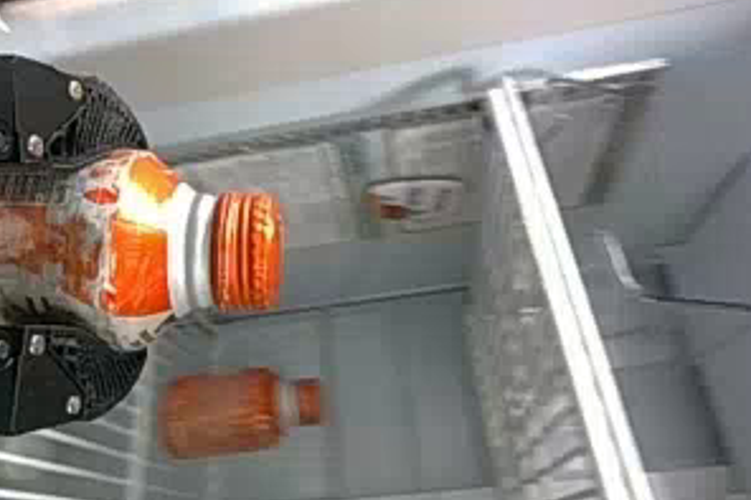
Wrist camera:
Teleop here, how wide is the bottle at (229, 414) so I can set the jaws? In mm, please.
Around 59 millimeters
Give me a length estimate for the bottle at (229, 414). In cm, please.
Around 12.6 centimeters
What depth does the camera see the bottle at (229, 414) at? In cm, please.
Around 42.6 centimeters
